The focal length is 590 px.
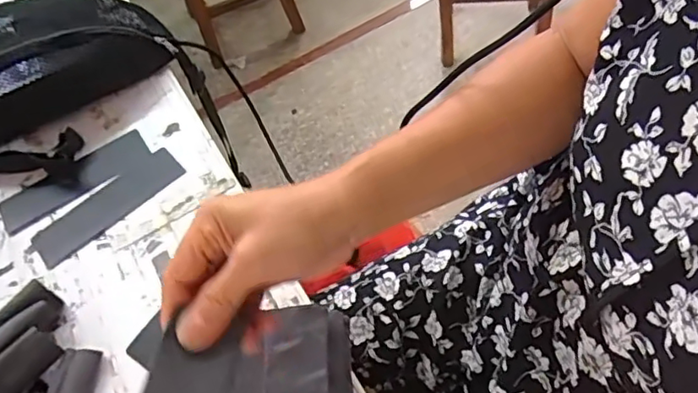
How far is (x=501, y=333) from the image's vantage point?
0.50 m

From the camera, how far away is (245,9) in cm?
176.3

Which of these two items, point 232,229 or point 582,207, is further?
point 232,229

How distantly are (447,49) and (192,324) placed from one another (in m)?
1.41

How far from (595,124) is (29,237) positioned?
534mm

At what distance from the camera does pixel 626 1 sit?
296mm

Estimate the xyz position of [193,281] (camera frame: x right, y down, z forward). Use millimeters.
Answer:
(-91, 50, 363)

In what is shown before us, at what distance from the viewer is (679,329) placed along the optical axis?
9.96 inches

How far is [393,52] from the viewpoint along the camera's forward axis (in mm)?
1701

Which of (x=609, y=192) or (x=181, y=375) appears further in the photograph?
(x=181, y=375)

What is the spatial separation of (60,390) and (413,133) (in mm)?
350

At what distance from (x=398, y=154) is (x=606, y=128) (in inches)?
4.96

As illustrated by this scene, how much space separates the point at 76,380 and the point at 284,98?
1.25 meters

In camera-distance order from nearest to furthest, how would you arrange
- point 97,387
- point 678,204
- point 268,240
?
point 678,204 → point 268,240 → point 97,387

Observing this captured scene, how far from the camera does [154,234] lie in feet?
1.92

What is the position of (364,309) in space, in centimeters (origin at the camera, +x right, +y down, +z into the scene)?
(1.7, 11.1, 59.1)

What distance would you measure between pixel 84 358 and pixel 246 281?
9.73 inches

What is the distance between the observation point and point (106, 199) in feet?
2.00

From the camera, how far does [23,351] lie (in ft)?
1.66

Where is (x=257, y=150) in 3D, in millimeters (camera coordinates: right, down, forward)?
(-239, -124, 1593)

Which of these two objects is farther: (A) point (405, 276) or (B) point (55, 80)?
(B) point (55, 80)

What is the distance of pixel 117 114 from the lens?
67.0 centimetres

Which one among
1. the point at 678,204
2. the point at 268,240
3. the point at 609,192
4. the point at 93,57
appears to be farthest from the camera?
the point at 93,57
